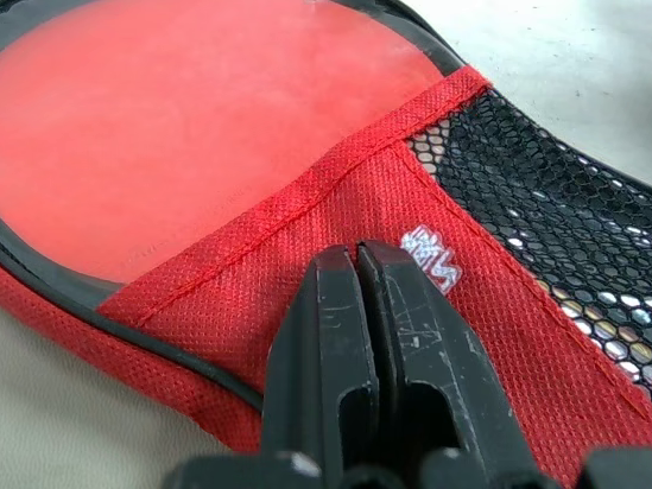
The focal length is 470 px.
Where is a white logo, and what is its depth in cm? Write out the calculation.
Pixel: (423, 245)
Opposite edges: (412, 231), (456, 281)
Apparent size = √((456 − 412)² + (281 − 231)²) = 67 px
Physical size ≈ 1.5 cm
Distance from the camera = focal length × physical size ÷ apparent size = 470 × 1.5 ÷ 67 = 10.5 cm
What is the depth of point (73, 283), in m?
0.102
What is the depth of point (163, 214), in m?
0.116
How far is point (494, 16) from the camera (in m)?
0.218
